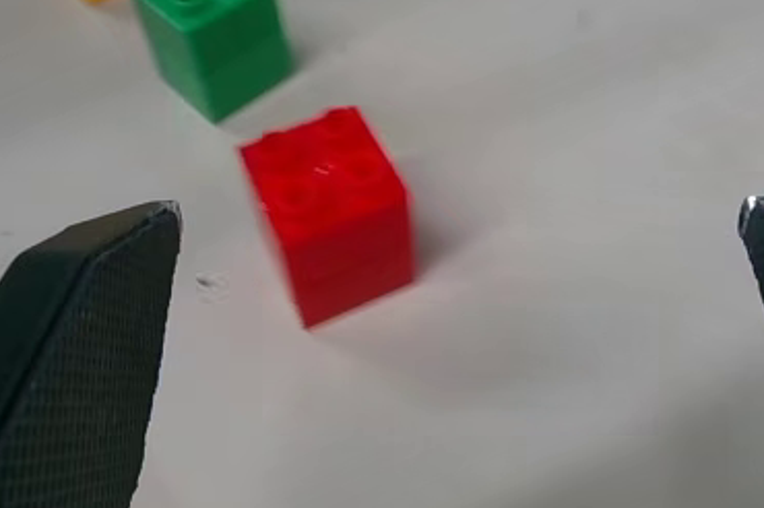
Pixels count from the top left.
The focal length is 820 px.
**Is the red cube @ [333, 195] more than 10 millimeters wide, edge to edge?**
Yes.

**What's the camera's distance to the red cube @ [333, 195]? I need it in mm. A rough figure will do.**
176

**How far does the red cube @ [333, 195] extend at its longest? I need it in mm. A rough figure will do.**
43

